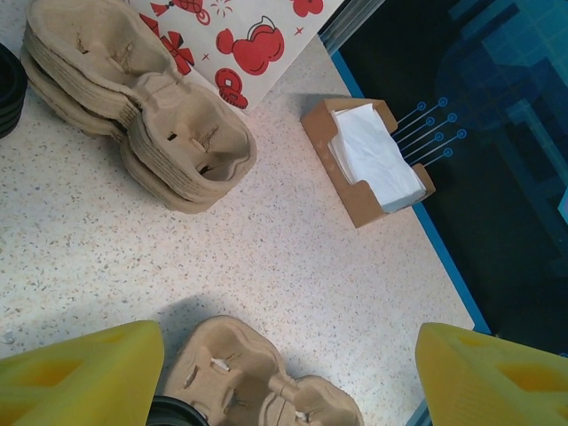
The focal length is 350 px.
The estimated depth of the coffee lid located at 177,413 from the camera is 18.9 centimetres.
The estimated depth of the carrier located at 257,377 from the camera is 32.9 centimetres.
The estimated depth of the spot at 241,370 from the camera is 33.6 centimetres.
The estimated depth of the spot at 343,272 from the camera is 49.1 centimetres.
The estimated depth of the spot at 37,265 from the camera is 27.7 centimetres.
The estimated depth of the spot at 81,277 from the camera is 29.2 centimetres.
